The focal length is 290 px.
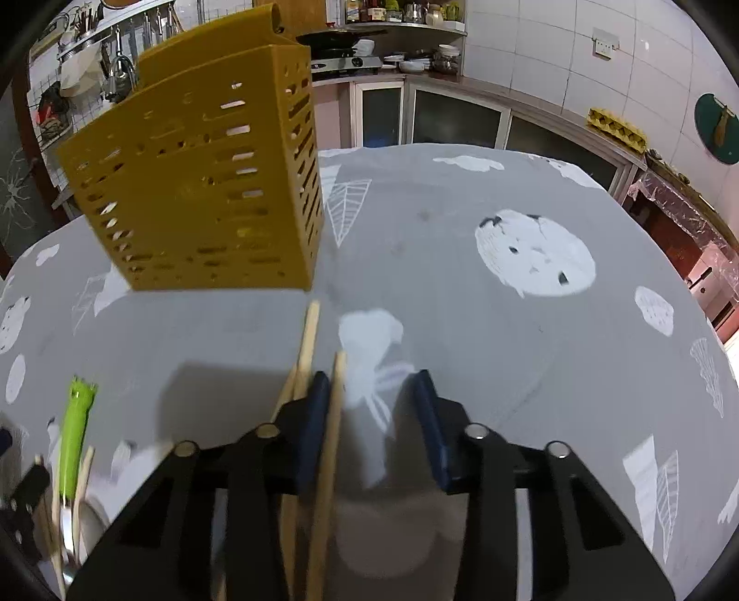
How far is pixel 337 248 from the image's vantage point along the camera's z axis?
180 mm

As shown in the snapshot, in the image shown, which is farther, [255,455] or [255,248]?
[255,248]

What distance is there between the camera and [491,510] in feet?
0.15

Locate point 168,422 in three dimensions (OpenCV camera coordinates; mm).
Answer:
(-101, 59, 106)

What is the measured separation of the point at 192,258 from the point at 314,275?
0.08 m

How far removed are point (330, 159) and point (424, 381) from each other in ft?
0.78

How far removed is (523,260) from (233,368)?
0.19m

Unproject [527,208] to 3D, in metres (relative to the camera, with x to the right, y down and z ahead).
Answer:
(0.142, -0.086, 0.219)

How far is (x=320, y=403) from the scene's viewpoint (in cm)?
9.8

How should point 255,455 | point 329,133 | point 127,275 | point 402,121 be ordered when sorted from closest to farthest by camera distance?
1. point 255,455
2. point 127,275
3. point 329,133
4. point 402,121

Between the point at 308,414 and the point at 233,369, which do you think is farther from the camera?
the point at 233,369

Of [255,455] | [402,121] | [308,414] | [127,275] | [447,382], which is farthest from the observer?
[402,121]

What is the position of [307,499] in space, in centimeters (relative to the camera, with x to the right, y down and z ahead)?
(-2.5, 7.9, 9.3)

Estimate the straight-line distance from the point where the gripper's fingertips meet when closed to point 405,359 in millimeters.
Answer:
19

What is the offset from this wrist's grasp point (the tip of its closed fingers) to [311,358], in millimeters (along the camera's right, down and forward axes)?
(-29, -10, 3)

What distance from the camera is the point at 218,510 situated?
83 mm

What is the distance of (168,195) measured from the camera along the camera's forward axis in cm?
10.8

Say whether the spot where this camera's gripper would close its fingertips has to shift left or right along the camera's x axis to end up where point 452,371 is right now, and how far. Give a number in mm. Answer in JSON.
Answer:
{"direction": "right", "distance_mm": 38}

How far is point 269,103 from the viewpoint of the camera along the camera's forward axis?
84mm

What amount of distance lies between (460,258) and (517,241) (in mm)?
55

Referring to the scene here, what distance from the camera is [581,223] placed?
214 millimetres

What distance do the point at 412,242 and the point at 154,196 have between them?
159 mm

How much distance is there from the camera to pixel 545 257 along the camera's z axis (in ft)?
0.59

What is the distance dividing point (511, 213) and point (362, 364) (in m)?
0.18

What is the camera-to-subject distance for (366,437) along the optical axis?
0.361 feet

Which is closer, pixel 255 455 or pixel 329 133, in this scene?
pixel 255 455

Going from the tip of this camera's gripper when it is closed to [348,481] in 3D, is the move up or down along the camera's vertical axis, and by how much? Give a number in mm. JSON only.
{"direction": "down", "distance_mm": 34}
